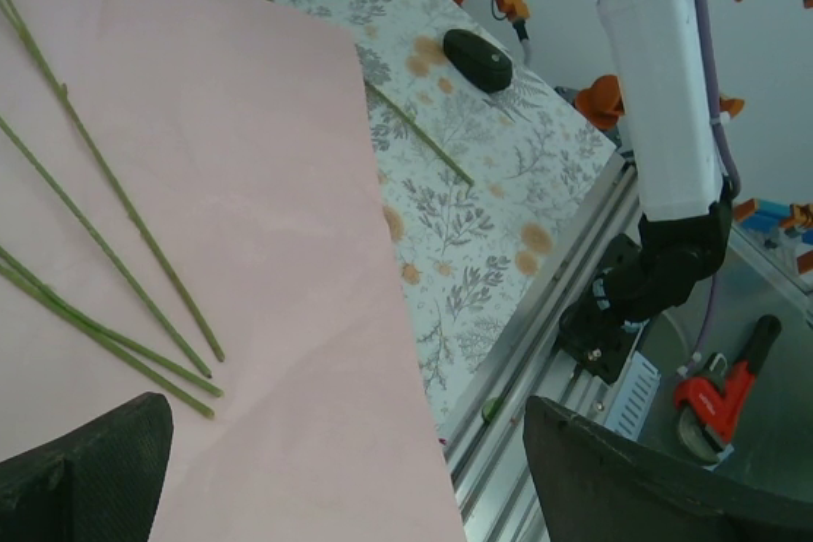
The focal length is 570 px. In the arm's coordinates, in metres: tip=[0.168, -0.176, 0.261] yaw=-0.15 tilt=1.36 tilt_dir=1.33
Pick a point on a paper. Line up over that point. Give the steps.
Paper: pixel (221, 100)
Where the gripper would land: (207, 535)
Gap right in the picture ~ -0.029 m, after correcting for the viewing angle (in raw pixels, the point is right of the landing spot)
Gap up in the picture ~ 0.374 m
Picture right, in the arm's axes = (cos(yaw), sin(yaw)) = (cos(-0.15), sin(-0.15)) = (0.989, -0.149)
Picture up, in the arm's axes = (-sin(yaw), cos(yaw)) = (0.149, 0.989)
Move = gap right * picture right + gap up * picture up = -0.029 * (0.989, -0.149) + 0.374 * (0.149, 0.989) = (0.027, 0.374) m
Goal = tip + move = (0.168, -0.176) + (0.027, 0.374) = (0.195, 0.198) m
Distance to move = sqrt(0.027**2 + 0.374**2) = 0.375 m
Lined up to begin with (within 0.02 m)? 0.375 >= 0.02, so no
